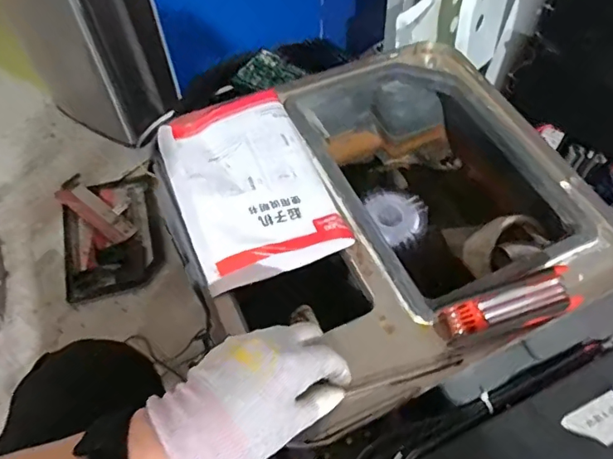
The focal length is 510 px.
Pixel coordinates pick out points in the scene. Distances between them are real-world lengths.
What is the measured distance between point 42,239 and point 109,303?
0.755 feet

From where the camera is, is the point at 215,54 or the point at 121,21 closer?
the point at 121,21

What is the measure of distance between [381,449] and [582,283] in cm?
23.7

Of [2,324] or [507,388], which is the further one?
[2,324]

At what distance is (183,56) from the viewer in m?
1.248

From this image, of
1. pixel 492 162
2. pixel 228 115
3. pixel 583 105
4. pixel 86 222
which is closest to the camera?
pixel 228 115

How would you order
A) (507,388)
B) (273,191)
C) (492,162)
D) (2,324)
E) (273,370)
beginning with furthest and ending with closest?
1. (2,324)
2. (492,162)
3. (273,191)
4. (507,388)
5. (273,370)

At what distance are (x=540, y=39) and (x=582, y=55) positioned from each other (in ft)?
0.269

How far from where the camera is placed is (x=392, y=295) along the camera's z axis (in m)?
0.452

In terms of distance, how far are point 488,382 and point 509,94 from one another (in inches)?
30.28

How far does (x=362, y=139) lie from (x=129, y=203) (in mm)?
699

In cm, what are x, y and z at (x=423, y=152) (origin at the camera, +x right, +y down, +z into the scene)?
(18.7, -12.3, 80.5)

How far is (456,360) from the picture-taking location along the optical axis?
0.416 metres

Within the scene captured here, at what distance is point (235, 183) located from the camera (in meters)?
0.482

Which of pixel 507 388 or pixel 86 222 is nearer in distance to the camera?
pixel 507 388

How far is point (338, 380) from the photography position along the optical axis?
373 mm

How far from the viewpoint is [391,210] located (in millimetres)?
560

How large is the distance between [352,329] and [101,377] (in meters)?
0.276

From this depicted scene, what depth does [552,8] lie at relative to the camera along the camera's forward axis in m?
0.892

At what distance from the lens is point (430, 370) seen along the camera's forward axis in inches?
16.26

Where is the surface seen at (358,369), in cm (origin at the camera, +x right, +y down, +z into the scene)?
(4.2, 11.3, 40.9)

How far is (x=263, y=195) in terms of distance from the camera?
479 mm

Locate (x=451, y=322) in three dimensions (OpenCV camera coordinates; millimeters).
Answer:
(119, 76, 412)
